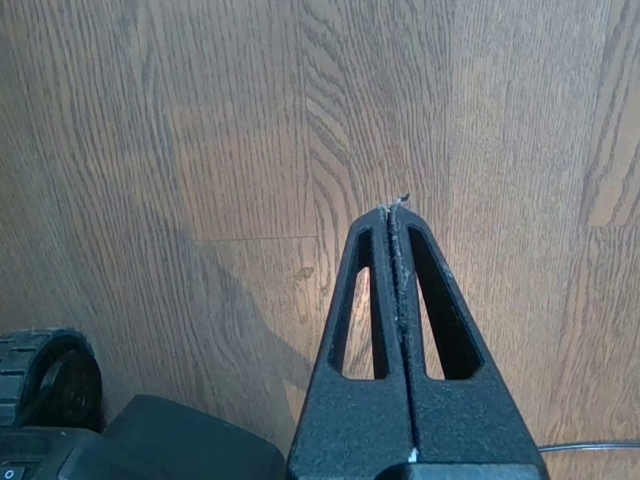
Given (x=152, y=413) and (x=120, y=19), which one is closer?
(x=120, y=19)

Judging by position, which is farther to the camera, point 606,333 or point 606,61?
point 606,333

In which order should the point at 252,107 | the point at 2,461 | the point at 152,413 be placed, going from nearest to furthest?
1. the point at 2,461
2. the point at 252,107
3. the point at 152,413

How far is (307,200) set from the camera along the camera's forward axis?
0.46 m

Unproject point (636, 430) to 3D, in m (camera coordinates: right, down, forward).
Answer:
(0.370, 0.222, 0.541)

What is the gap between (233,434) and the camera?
55.6 centimetres

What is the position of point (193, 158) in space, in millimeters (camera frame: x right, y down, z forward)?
(-115, -75, 455)

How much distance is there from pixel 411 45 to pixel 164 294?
34.1 centimetres

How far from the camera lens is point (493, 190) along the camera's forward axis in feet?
1.44

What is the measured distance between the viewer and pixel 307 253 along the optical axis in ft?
1.58

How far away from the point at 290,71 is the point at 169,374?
35.7 centimetres

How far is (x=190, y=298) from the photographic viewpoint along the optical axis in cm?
51.6

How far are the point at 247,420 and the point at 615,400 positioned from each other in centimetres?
42.2

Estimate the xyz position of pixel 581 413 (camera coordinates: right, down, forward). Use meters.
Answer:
(0.299, 0.197, 0.534)

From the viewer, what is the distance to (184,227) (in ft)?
1.59

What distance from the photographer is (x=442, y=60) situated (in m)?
0.40

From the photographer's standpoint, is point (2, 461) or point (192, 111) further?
point (192, 111)

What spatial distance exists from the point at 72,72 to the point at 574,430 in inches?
25.13

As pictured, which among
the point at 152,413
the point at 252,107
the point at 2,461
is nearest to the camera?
the point at 2,461

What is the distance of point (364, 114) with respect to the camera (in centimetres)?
42.3

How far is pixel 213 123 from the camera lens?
0.44 meters

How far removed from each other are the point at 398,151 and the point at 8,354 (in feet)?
1.31

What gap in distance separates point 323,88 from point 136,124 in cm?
17.1
